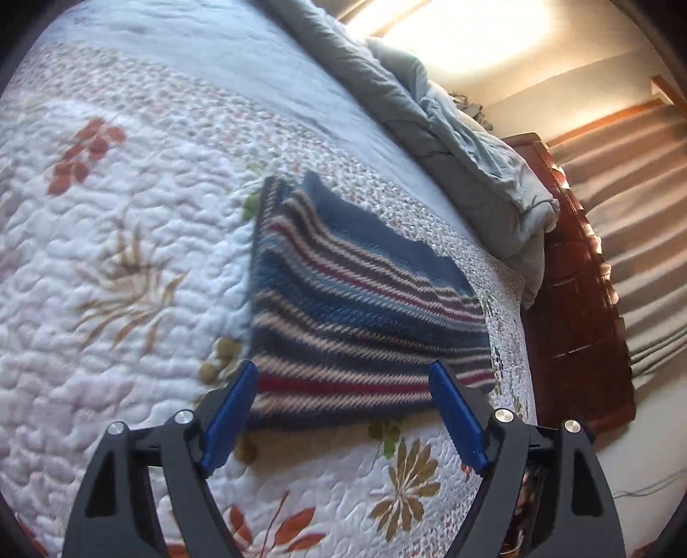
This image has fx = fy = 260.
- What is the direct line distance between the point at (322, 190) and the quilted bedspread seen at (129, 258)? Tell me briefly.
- Roughly 0.227 m.
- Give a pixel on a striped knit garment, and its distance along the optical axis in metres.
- (365, 309), 0.248 m
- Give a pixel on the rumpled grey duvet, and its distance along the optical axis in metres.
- (451, 129), 0.628 m
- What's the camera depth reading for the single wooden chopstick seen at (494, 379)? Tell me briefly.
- The camera can't see the single wooden chopstick from here.
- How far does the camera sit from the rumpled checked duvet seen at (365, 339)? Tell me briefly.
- I don't see any rumpled checked duvet in this image.
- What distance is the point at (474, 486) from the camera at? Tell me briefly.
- It's 0.353 m away.
